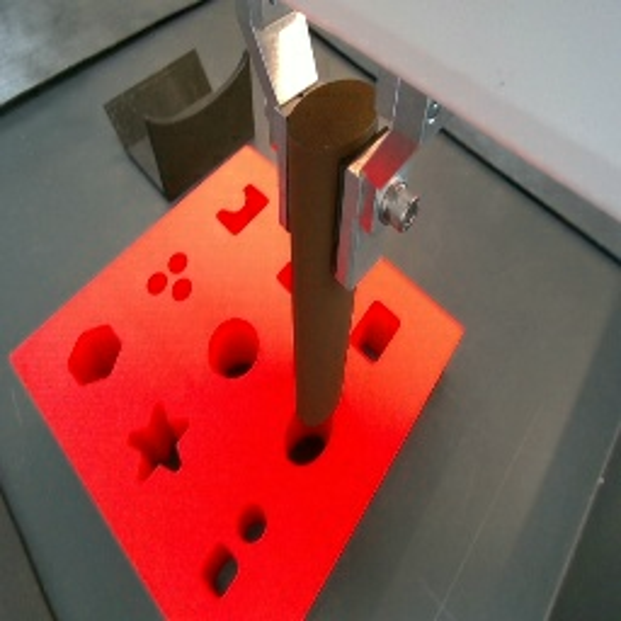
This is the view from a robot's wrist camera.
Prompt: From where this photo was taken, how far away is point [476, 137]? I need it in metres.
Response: 0.437 m, roughly.

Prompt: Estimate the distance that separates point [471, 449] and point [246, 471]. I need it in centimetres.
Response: Estimated: 17.5 cm.

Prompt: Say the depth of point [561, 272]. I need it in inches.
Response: Estimated at 14.4 in.

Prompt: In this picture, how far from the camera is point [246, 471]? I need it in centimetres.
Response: Roughly 23.1 cm.

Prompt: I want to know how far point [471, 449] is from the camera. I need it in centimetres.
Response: Point [471, 449] sits about 29.1 cm away.

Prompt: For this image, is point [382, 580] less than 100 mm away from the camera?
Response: nope

